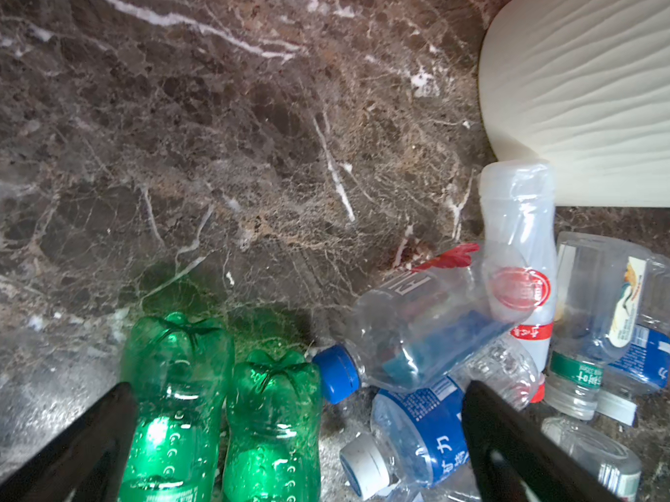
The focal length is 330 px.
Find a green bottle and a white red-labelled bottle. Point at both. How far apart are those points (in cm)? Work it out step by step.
Green bottle: at (273, 401), depth ≈ 19.0 cm
White red-labelled bottle: at (517, 184), depth ≈ 27.3 cm
Difference in the image plane ≈ 23.0 cm
Depth difference = 27.3 - 19.0 = 8.3 cm
Straight-line distance = sqrt(difference in the image plane^2 + depth difference^2) = sqrt(23.0^2 + 8.3^2) = 24.5 cm
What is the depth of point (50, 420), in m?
0.194
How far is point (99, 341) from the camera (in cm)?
20.5
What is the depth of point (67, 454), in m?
0.067
